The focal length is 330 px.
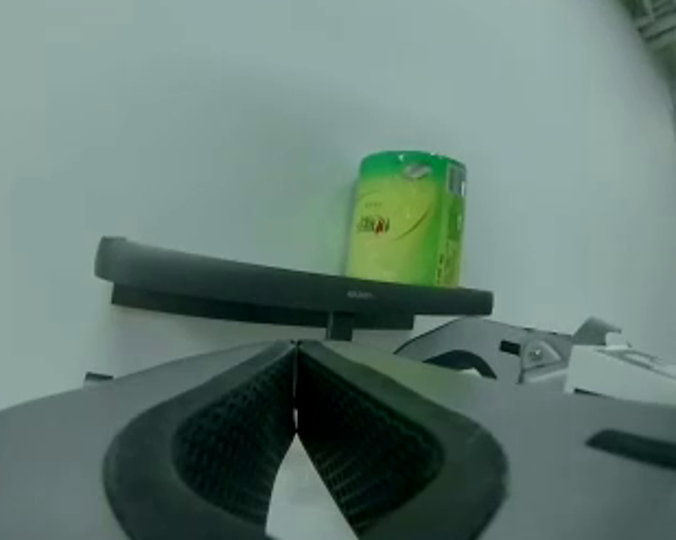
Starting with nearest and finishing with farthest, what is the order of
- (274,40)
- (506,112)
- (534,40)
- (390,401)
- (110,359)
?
1. (390,401)
2. (110,359)
3. (274,40)
4. (506,112)
5. (534,40)

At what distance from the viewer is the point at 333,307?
0.20m

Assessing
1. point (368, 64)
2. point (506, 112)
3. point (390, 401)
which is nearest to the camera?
point (390, 401)

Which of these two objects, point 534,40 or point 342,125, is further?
point 534,40

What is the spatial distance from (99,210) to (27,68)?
133mm

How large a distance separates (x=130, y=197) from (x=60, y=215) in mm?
54

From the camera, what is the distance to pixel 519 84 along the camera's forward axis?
45.1cm

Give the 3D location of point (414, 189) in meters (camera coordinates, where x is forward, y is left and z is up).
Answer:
(0.242, -0.059, 0.059)

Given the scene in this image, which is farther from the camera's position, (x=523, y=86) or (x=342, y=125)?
(x=523, y=86)

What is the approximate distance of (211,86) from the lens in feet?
0.75

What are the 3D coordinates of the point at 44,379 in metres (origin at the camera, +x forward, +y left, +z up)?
(0.194, 0.209, -0.095)

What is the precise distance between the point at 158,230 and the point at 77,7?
206 millimetres

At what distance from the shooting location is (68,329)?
0.20m

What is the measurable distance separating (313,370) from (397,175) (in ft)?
0.59

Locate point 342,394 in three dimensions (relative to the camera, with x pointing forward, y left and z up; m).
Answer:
(0.094, -0.002, -0.035)

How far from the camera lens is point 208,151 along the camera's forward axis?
23.7 centimetres

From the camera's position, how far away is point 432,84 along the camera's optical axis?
35.2cm

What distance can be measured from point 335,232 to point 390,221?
6.7 centimetres

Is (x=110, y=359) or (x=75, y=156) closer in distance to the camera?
(x=75, y=156)

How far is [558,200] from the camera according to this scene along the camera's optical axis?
1.678 feet

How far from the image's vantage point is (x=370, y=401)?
81 mm

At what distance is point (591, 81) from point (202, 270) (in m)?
0.95

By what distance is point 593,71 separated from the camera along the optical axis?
646 mm
